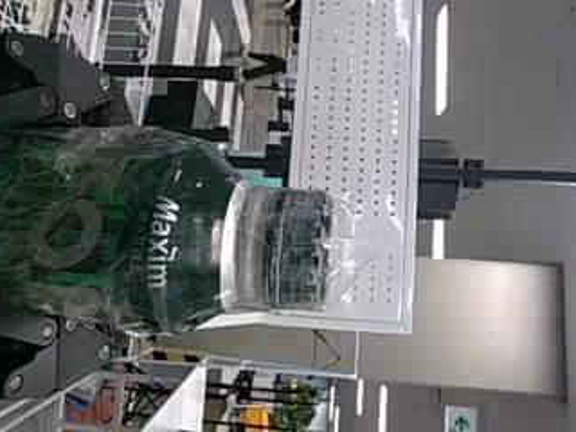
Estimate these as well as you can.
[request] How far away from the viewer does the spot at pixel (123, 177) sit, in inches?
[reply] approximately 3.9 in
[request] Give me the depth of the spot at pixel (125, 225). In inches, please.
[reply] approximately 3.7 in
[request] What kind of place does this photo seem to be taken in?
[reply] It looks like an indoor workspace or lab with strip lights and equipment around.
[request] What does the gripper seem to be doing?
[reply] Holding a wrapped bottle or jar
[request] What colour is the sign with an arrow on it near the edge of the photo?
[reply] The sign is green and white.
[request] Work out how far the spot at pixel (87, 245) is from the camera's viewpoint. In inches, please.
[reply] approximately 3.8 in
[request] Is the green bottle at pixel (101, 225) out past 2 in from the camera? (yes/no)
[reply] yes
